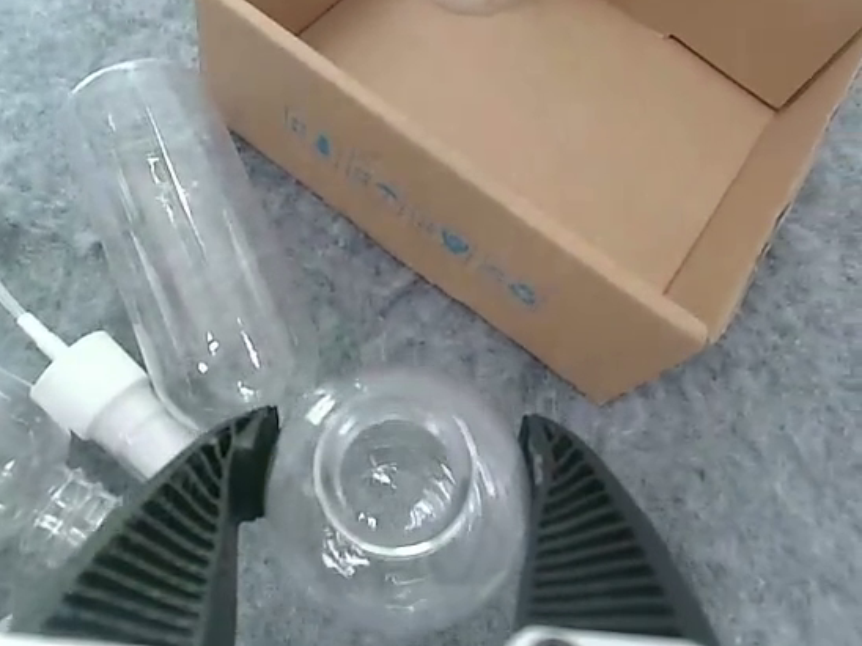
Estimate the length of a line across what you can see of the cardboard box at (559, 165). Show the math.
Real size ≈ 15.4 cm
Edges: (277, 165), (809, 165)
Apparent size = 809 - 277 = 532 px
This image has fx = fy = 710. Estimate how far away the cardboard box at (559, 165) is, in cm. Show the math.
Distance = focal length · real size / apparent size = 710 · 15.4 / 532 = 20.6 cm
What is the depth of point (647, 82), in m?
0.272
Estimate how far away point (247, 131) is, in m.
0.221
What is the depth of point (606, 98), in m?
0.266
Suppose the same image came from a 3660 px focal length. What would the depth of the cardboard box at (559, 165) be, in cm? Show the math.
Distance = focal length · real size / apparent size = 3660 · 15.4 / 532 = 105.9 cm
